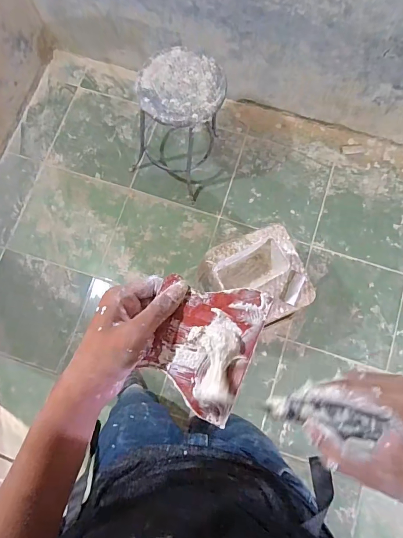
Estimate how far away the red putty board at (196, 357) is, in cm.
32.7
